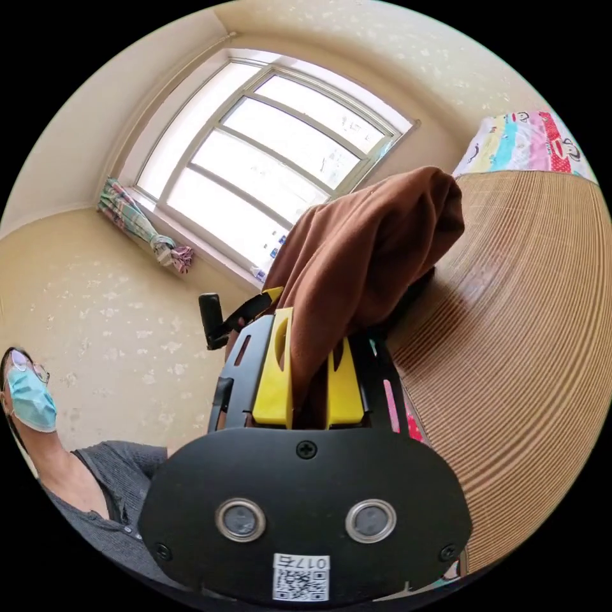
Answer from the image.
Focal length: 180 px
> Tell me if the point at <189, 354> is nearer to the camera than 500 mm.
No.
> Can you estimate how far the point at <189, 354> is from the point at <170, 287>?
Approx. 623 mm.
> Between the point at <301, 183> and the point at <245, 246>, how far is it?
Approx. 668 mm.
